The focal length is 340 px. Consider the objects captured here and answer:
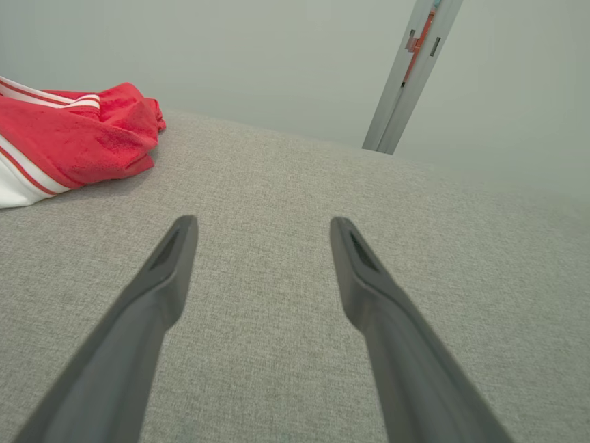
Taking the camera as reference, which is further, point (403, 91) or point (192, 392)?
point (403, 91)

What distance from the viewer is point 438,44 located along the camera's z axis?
25.87 inches

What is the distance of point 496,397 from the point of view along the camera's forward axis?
0.210 m

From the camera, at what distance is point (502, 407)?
207mm

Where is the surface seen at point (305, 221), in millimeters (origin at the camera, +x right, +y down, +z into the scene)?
(9, -1, 290)

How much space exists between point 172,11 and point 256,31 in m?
0.175

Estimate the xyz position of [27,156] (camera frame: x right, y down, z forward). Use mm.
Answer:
(-199, -49, 220)

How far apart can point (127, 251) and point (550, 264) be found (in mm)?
365

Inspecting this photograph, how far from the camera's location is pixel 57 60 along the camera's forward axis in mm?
679

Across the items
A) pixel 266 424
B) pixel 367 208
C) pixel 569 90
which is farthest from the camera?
pixel 569 90

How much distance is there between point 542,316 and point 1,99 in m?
0.445

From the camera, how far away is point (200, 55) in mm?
670

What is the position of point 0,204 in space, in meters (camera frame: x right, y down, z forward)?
(-0.219, -0.012, 0.219)

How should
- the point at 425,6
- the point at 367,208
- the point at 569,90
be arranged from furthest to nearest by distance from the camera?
1. the point at 569,90
2. the point at 425,6
3. the point at 367,208

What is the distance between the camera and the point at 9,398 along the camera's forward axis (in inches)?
5.68

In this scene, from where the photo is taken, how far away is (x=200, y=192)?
288 mm

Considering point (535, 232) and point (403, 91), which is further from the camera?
point (403, 91)

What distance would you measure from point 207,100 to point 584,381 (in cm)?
73.4

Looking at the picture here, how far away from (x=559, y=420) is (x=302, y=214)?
0.212 m

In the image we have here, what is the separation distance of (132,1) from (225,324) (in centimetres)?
71.3

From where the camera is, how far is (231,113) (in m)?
0.743

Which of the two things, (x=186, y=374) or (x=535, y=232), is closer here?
(x=186, y=374)

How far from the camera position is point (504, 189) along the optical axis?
45.8cm
